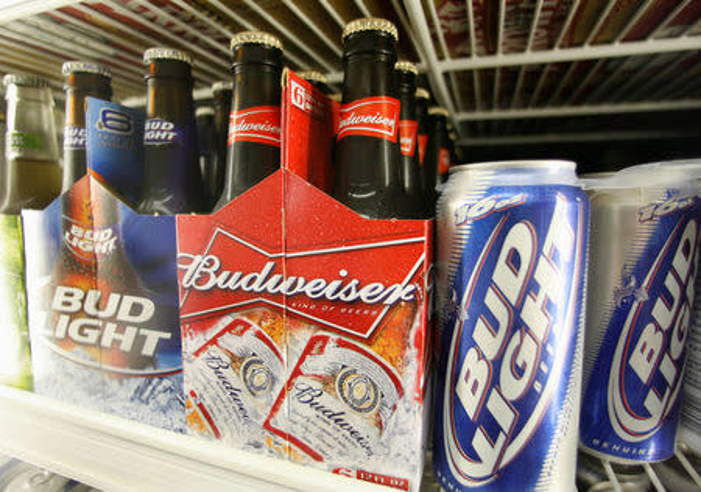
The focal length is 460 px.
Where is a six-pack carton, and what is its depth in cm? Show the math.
Position in the image: (106, 285)
Edge pixels: (91, 98), (116, 413)
Span in pixels = √((116 − 91)² + (413 − 98)²) = 316 px
Actual span ≈ 18.9 cm
Distance from the camera = focal length × actual span / span in pixels = 460 × 18.9 / 316 = 27.5 cm
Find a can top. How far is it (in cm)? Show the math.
Position in the image: (516, 173)
Edge pixels: (450, 173), (574, 172)
Span in pixels = √((574 − 450)² + (173 − 172)²) = 124 px
Actual span ≈ 5.6 cm
Distance from the camera = focal length × actual span / span in pixels = 460 × 5.6 / 124 = 20.8 cm
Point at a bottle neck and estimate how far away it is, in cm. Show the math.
Position in the image: (30, 125)
Edge pixels: (27, 87), (33, 159)
Span in pixels = √((33 − 27)² + (159 − 87)²) = 72 px
Actual span ≈ 5.2 cm
Distance from the camera = focal length × actual span / span in pixels = 460 × 5.2 / 72 = 33.2 cm
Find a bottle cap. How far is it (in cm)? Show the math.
Position in the image: (369, 27)
Edge pixels: (345, 27), (396, 27)
Span in pixels = 396 − 345 = 51 px
Actual span ≈ 2.6 cm
Distance from the camera = focal length × actual span / span in pixels = 460 × 2.6 / 51 = 23.5 cm
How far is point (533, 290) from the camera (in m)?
0.198
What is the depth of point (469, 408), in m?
0.209
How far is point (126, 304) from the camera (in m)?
0.268
